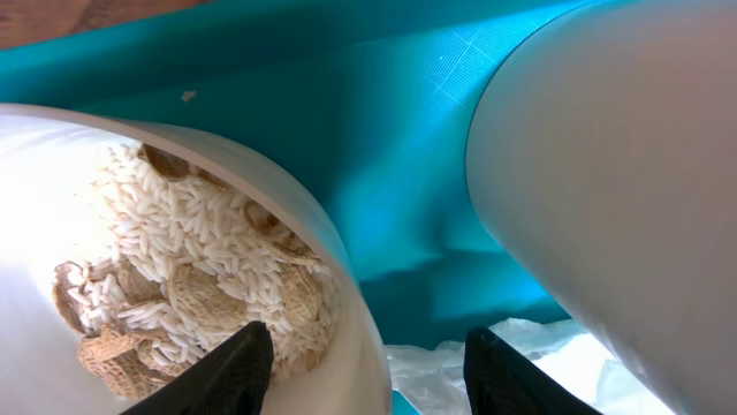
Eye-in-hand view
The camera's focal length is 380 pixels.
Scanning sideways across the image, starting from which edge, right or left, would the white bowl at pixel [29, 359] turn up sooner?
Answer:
left
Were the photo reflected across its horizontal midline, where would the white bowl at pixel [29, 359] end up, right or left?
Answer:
left
